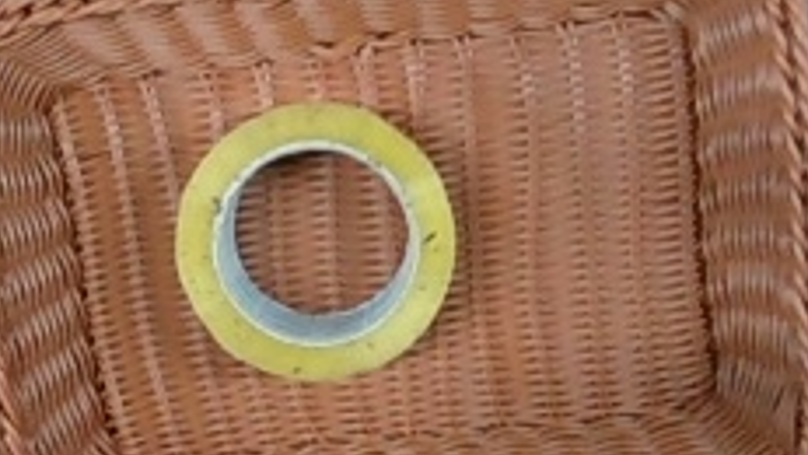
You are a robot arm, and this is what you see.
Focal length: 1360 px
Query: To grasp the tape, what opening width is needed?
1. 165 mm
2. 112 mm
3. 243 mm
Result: 2.
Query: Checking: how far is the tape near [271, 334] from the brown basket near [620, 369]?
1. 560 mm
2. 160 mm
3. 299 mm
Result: 2.
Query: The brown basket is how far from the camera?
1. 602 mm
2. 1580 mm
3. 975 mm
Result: 1.
